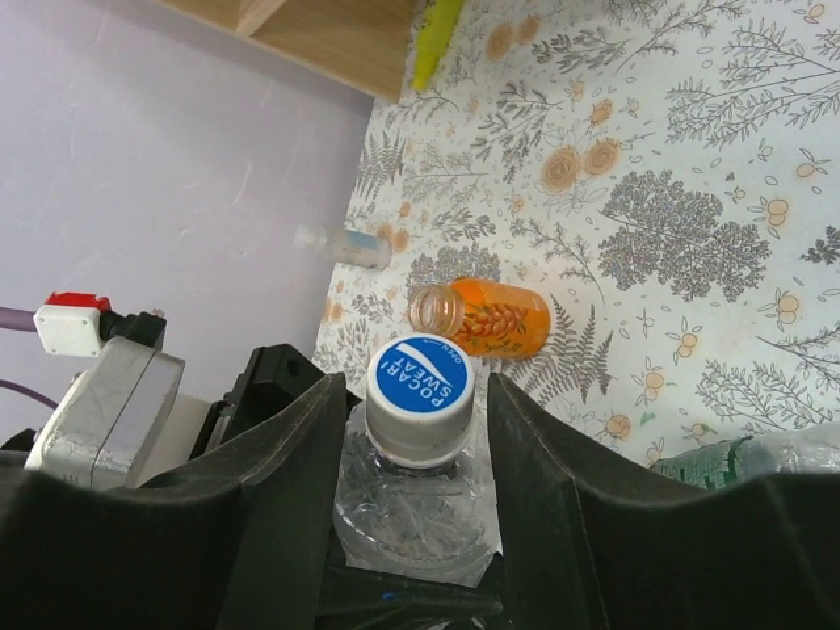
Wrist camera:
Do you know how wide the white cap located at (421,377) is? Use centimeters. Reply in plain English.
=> I'd say 2.9 cm.
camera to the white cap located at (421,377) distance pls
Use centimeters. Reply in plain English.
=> Somewhere near 14.1 cm.
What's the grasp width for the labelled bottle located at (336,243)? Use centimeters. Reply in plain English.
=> The labelled bottle located at (336,243): about 3.9 cm.
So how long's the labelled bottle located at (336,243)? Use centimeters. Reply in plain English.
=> About 12.0 cm, I think.
